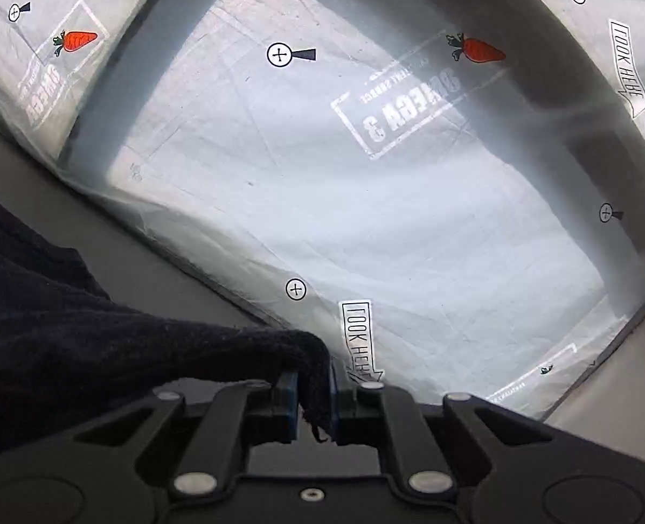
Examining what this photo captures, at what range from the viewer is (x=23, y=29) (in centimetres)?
35.8

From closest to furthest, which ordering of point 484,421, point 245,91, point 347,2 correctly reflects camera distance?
point 484,421 < point 347,2 < point 245,91

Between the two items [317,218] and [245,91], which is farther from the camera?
[317,218]

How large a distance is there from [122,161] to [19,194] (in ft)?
0.447

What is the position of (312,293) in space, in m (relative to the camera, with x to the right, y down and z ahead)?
(-0.013, 0.041, 0.523)

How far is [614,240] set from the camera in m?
0.440

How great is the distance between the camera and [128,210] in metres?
0.457

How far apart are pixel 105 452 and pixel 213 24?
0.425m

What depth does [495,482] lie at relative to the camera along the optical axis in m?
0.053

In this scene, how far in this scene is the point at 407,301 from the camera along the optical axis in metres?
0.514

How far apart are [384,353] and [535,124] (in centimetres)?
36.0

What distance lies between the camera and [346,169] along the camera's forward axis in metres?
0.431

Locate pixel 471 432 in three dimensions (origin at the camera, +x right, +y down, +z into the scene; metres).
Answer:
(0.029, 0.033, 0.070)

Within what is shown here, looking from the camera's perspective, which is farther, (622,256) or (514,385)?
(514,385)

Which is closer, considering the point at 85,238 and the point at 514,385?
the point at 85,238

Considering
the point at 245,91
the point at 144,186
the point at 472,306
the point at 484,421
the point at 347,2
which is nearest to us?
the point at 484,421

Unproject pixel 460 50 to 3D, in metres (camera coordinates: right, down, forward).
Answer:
(0.146, -0.223, 0.363)

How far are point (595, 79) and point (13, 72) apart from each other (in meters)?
0.751

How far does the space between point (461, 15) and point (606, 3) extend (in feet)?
0.703

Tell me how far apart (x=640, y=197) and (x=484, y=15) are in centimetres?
31.7

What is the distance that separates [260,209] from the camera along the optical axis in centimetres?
46.0

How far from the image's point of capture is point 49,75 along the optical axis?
384mm

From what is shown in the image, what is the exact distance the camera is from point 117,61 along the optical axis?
376 mm
